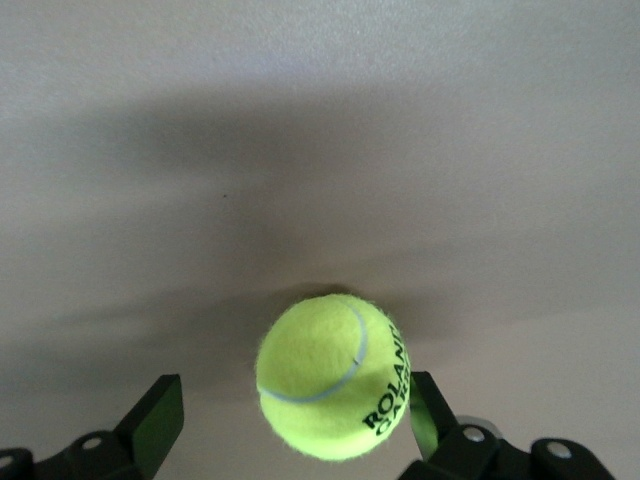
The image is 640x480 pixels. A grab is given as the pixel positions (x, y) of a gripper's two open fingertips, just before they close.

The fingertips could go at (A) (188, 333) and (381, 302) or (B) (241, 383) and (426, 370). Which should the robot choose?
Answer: B

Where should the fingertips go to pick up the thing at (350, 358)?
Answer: [[236, 386], [433, 348]]

